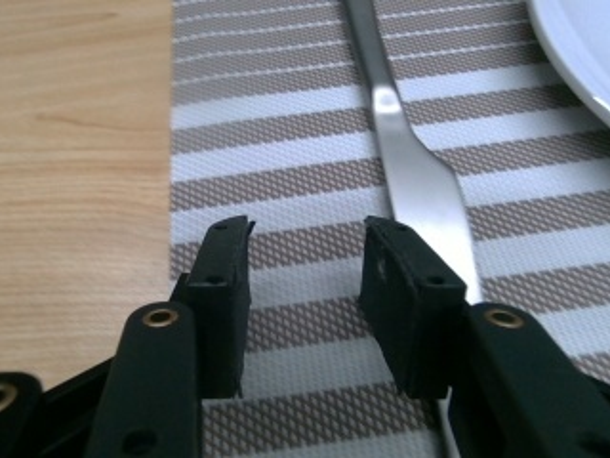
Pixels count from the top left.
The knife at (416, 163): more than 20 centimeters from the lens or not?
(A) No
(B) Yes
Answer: A
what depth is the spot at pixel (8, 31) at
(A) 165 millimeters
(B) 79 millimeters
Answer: A
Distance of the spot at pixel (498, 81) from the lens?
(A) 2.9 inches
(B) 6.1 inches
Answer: B
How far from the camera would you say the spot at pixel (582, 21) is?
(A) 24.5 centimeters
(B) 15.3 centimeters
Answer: B
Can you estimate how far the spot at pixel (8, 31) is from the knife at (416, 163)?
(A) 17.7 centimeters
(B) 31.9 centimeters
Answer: A
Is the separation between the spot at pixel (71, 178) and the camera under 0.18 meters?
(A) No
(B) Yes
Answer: B
